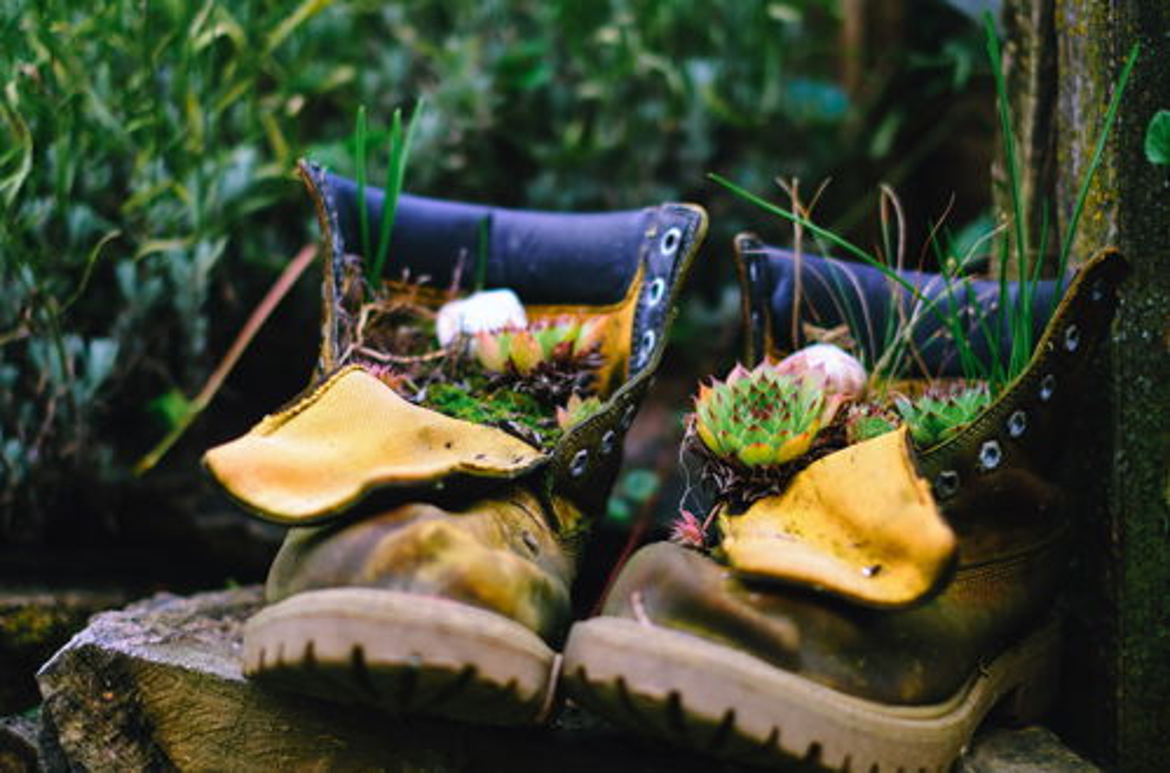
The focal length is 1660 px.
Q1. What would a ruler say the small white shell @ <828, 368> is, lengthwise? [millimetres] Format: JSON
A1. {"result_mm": 33}

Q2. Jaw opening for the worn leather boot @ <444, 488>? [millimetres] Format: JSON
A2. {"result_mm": 116}

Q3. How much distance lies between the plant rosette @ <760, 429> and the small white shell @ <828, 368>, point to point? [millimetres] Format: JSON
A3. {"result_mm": 75}

